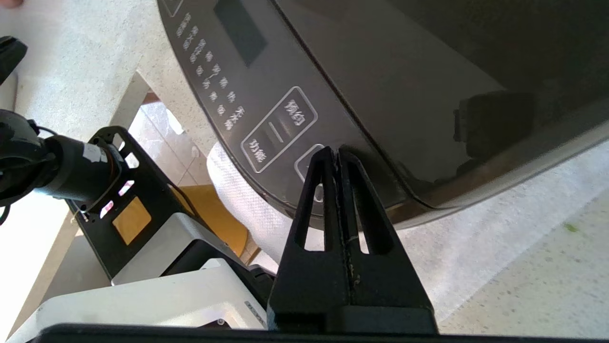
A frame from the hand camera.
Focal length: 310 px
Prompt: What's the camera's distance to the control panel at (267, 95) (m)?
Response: 0.150 meters, roughly.

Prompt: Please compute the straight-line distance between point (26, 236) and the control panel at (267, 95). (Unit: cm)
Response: Roughly 84.7 centimeters in a straight line.

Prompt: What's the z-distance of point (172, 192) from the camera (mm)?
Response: Somewhere near 450 millimeters.

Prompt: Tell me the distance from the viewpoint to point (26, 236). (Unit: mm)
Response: I'd say 699 millimeters.

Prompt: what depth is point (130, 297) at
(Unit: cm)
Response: That's 23.5 centimeters.

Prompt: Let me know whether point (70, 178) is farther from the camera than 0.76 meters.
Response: nope

